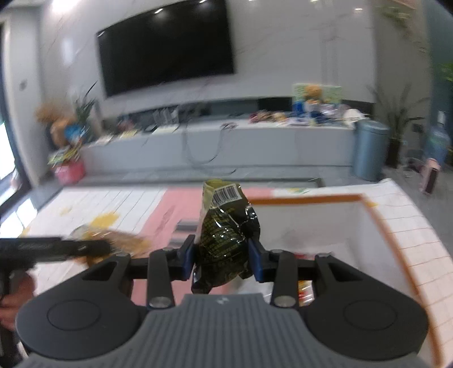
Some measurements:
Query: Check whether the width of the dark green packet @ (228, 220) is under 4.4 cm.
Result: Yes
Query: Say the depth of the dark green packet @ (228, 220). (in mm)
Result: 132 mm
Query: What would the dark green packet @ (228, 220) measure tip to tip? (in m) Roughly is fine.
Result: 0.07 m
